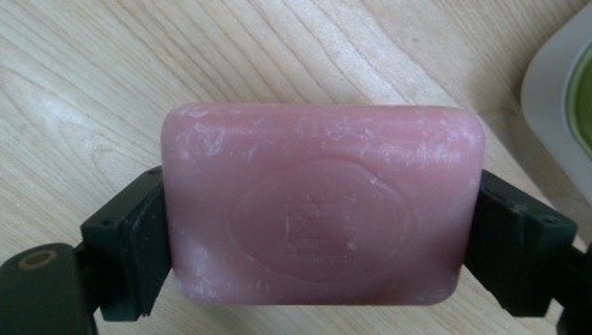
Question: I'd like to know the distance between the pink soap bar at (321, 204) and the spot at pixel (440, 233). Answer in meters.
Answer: That's roughly 0.029 meters.

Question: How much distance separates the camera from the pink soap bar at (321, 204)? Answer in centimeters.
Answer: Around 6.7 centimeters.

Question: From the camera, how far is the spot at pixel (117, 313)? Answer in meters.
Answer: Roughly 0.064 meters from the viewpoint.

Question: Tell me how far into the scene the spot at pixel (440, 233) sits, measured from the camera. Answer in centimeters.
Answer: Somewhere near 7.1 centimeters.

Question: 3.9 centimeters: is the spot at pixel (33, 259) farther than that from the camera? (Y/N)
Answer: Y.

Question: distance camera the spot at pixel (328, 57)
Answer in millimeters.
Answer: It's roughly 113 millimeters from the lens.

